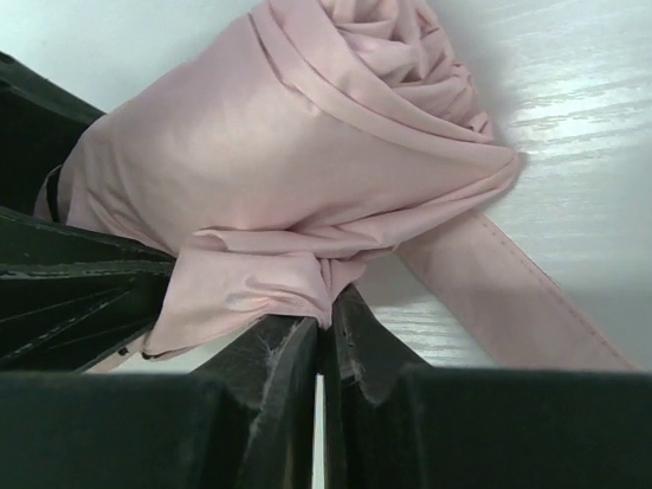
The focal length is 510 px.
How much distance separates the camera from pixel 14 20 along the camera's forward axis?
0.916ft

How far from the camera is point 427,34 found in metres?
0.14

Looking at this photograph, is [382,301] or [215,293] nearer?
[215,293]

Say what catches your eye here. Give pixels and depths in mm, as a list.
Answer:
- pink strap (518, 301): 154 mm

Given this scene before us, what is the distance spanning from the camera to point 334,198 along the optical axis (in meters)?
0.13

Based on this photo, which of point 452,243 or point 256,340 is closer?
point 256,340

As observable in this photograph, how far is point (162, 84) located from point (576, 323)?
13.4cm

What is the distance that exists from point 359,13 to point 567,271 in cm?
9.2

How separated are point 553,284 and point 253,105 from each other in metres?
0.10

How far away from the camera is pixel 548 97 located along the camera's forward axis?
0.14 meters

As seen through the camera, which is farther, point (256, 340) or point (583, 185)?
point (583, 185)

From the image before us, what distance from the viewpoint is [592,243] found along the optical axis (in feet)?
0.47

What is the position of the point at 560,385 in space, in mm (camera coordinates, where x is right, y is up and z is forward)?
(15, -9, 34)

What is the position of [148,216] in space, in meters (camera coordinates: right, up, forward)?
(-0.049, 0.008, 0.141)

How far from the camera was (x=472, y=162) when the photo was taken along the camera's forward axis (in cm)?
13.4

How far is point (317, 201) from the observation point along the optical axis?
130mm

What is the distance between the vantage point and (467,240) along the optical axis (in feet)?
0.53

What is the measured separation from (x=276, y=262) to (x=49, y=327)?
0.07 m
